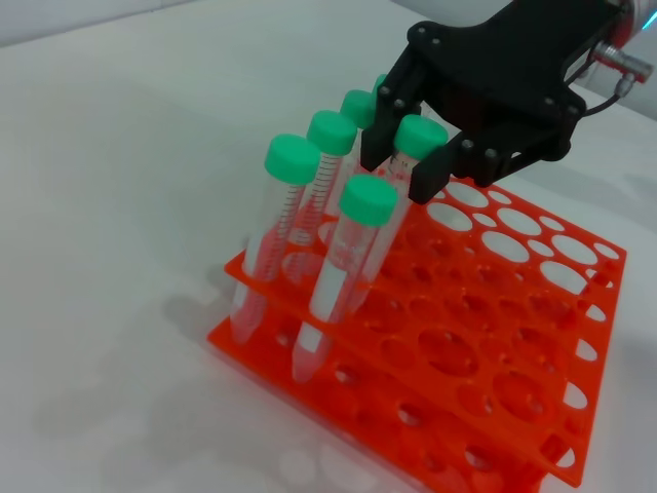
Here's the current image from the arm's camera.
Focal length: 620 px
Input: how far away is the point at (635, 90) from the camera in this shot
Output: roughly 80.8 centimeters
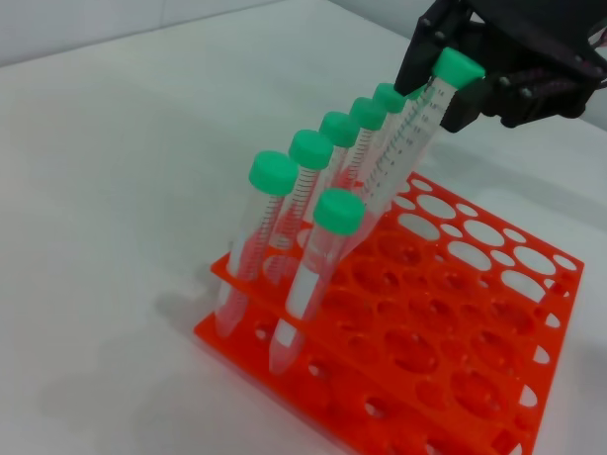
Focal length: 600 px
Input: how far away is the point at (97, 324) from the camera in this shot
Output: roughly 31.0 centimeters
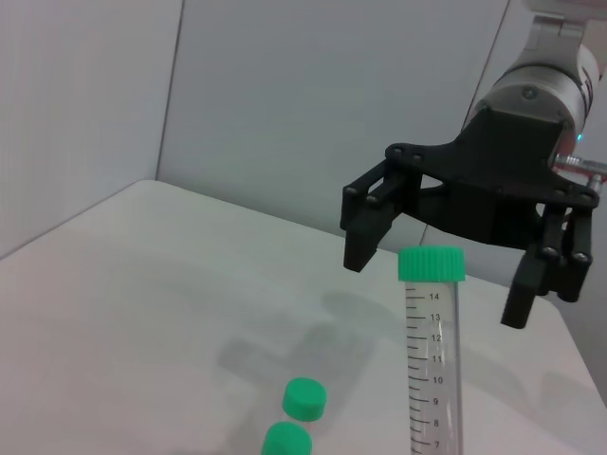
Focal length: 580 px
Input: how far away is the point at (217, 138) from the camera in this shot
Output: roughly 77.2 centimeters
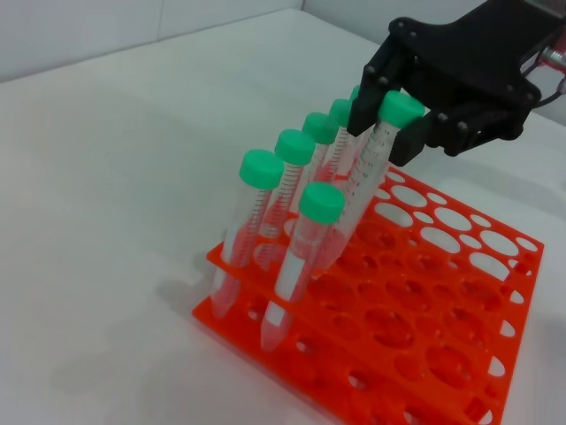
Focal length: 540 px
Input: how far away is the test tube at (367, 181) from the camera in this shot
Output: roughly 31.1 centimeters
